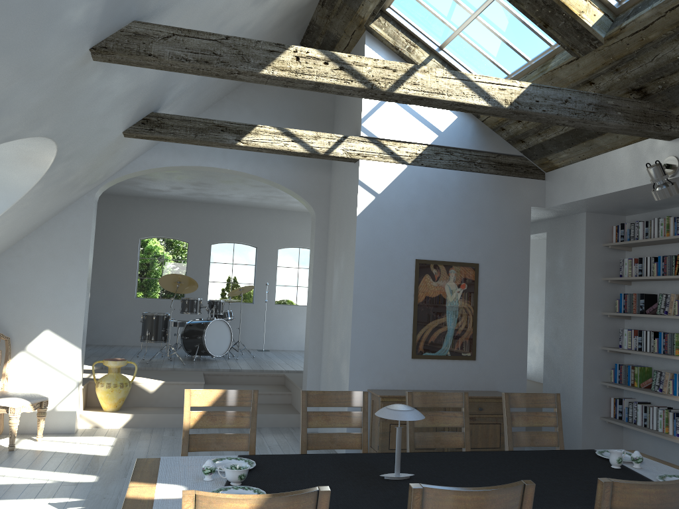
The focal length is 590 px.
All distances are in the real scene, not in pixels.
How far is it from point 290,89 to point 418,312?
10.6ft

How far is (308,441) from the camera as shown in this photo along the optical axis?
382cm

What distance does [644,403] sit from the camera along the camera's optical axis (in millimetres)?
6355

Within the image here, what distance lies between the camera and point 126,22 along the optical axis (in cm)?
372

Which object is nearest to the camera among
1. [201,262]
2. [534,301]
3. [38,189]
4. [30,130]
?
[30,130]

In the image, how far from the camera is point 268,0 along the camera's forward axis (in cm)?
519

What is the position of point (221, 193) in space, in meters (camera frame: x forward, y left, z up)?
(10.84, 2.18, 1.12)

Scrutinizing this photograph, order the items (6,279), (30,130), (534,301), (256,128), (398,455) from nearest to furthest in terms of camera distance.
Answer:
(398,455) → (30,130) → (256,128) → (6,279) → (534,301)

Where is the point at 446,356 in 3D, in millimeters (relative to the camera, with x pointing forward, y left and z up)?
(6255, -1139, -1083)

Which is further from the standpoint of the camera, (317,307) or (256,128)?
(317,307)

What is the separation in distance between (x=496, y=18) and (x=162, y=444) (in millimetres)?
5394

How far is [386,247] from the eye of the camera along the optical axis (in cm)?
617

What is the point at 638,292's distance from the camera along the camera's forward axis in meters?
6.67

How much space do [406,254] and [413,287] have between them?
37 centimetres

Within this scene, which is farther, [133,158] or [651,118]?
[133,158]

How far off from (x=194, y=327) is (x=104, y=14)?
6.87m

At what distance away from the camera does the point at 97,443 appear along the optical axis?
6098mm

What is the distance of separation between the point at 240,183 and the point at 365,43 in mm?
4100

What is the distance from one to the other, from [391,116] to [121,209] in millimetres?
7262

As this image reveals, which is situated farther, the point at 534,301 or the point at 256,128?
the point at 534,301

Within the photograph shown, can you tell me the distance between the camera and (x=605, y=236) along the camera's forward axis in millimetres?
6854

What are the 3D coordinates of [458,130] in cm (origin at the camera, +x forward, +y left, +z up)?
(646, -131, 136)

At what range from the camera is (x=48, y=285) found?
6499 millimetres
